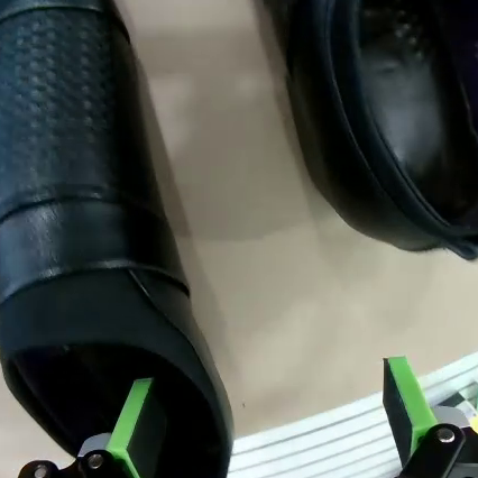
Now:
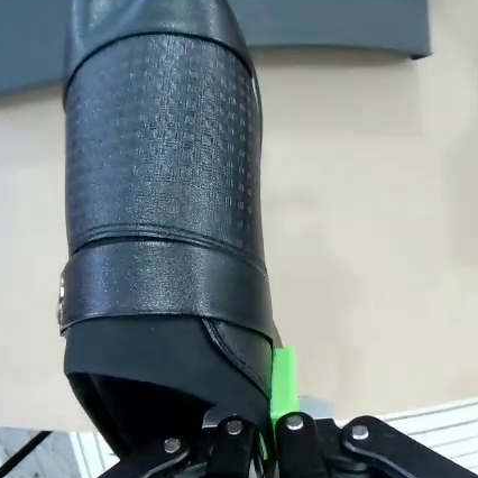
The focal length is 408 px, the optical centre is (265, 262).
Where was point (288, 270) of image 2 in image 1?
out of view
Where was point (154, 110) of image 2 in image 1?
moved
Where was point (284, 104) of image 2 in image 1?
out of view
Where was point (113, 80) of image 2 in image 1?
moved
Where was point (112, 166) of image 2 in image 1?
moved
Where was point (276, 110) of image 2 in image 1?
out of view
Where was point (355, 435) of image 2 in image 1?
on the gripper
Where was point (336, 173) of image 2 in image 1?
out of view
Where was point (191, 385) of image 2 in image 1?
on the gripper
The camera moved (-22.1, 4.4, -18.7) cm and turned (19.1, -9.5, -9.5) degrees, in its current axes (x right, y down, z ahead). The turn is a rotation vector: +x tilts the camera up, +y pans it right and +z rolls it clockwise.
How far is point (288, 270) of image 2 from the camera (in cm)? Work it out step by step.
Match in image 1: out of view, so can't triangulate
Estimated depth ≈ 37.9 cm
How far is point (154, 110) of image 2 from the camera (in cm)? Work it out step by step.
Match in image 1: it moved, so can't triangulate
Estimated depth ≈ 11.4 cm
